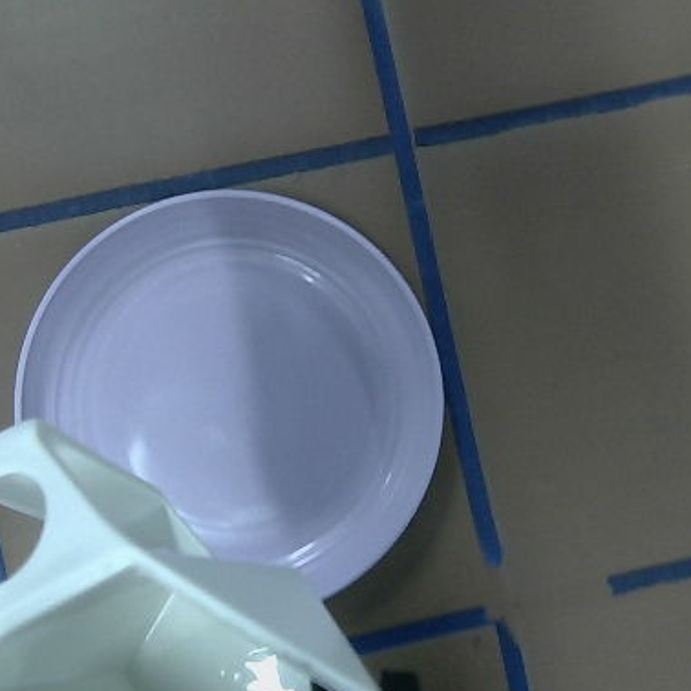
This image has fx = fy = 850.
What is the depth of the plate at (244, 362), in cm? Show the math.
Actual size ~ 19.7 cm
Edge pixels: (76, 252), (426, 485)
Size in the image = sqrt((426 - 76)**2 + (485 - 252)**2) = 420 px
Depth = focal length * actual size / size in the image = 850 * 19.7 / 420 = 39.9 cm
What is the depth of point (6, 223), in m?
0.41
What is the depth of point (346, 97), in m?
0.42
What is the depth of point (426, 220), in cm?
42.4
